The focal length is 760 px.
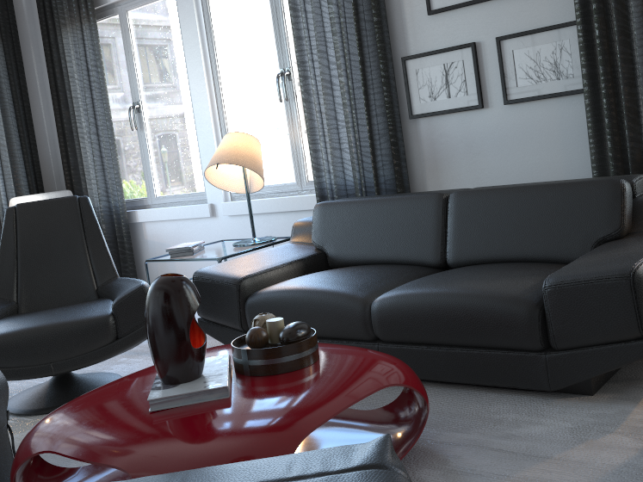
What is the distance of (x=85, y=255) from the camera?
11.6ft

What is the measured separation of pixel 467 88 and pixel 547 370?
179 cm

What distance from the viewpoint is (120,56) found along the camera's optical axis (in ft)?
17.9

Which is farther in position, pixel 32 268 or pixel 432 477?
pixel 32 268

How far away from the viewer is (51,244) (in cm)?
352

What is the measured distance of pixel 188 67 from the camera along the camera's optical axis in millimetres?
4949

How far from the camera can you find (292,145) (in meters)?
4.56

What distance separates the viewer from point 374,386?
196 centimetres

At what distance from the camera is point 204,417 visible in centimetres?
183

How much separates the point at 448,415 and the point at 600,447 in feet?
1.67

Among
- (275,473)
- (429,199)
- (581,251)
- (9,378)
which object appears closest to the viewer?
(275,473)

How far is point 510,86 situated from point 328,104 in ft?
3.37

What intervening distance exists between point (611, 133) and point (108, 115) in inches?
139

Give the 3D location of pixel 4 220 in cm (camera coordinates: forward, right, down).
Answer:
(353, -145, -9)

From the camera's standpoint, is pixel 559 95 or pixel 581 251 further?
pixel 559 95

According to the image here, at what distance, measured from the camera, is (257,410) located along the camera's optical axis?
183cm

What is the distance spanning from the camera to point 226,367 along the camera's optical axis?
82.3 inches

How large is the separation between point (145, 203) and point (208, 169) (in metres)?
1.63

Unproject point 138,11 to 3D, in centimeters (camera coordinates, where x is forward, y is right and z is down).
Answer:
(525, -128, -159)

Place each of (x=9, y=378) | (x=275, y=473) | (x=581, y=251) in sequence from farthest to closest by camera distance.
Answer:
(x=9, y=378) → (x=581, y=251) → (x=275, y=473)

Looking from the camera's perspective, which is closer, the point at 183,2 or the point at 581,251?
the point at 581,251

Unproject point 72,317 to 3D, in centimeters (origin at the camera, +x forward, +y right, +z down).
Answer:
(302, -97, 29)

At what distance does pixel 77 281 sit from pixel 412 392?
6.07ft
